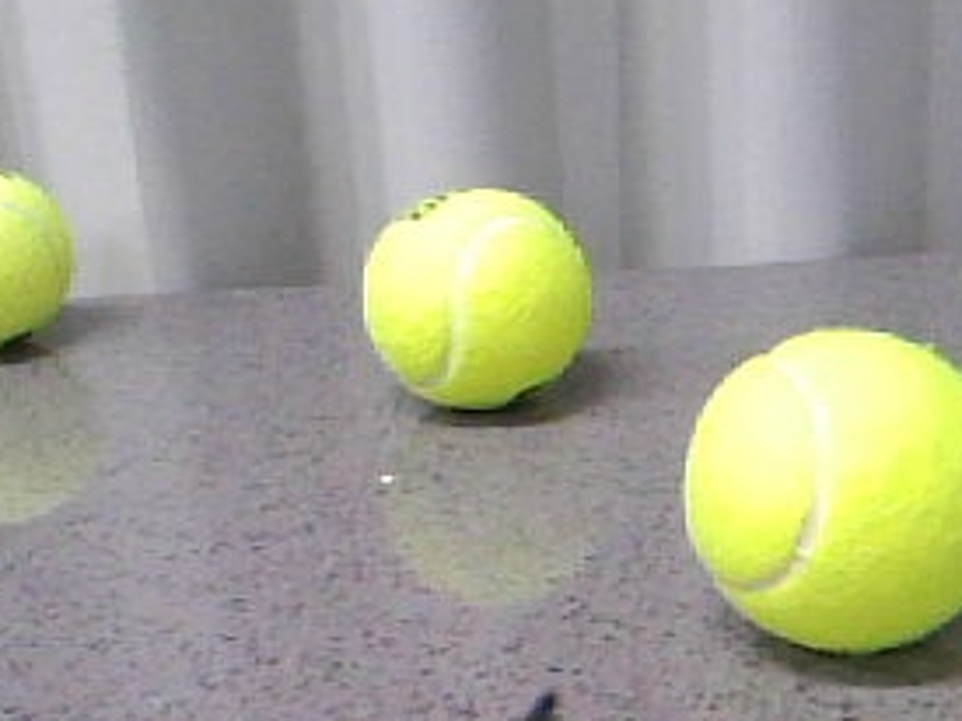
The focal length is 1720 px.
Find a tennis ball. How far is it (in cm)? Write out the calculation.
Pixel: (851, 484)
Endpoints: (777, 346), (921, 634)
Size in the image = √((921 − 777)² + (634 − 346)²) = 322 px
Real size ≈ 6.4 cm
Depth = focal length × real size / size in the image = 1720 × 6.4 / 322 = 34.2 cm
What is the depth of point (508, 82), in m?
0.655
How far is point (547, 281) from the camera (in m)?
0.491
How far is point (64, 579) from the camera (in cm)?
42.2
